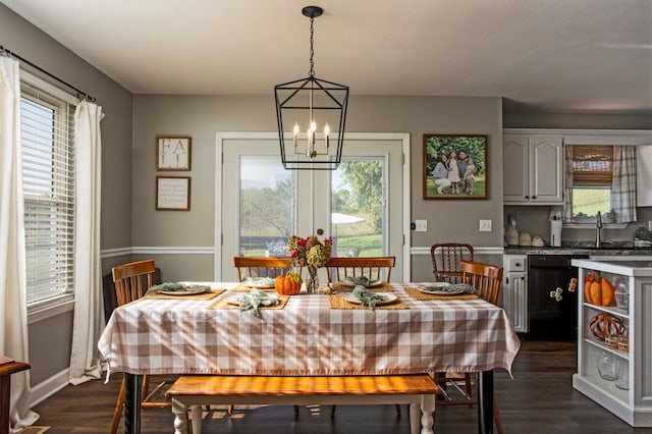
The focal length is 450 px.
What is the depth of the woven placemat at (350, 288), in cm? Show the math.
Endpoints: (328, 287), (391, 287)
Physical size: about 37.2 cm
Apparent size = 391 - 328 = 63 px
Depth = focal length * physical size / apparent size = 450 * 37.2 / 63 = 265.7 cm
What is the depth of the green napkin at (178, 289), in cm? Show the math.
Endpoints: (148, 289), (211, 289)
Physical size: about 34.4 cm
Apparent size = 211 - 148 = 63 px
Depth = focal length * physical size / apparent size = 450 * 34.4 / 63 = 245.7 cm
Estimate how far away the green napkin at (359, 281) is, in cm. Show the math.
Endpoints: (344, 279), (371, 282)
Physical size: about 16.4 cm
Apparent size = sqrt((371 - 344)^2 + (282 - 279)^2) = 27 px
Depth = focal length * physical size / apparent size = 450 * 16.4 / 27 = 273.3 cm
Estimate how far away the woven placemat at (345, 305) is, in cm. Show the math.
Endpoints: (328, 304), (406, 304)
Physical size: about 37.9 cm
Apparent size = 406 - 328 = 78 px
Depth = focal length * physical size / apparent size = 450 * 37.9 / 78 = 218.7 cm
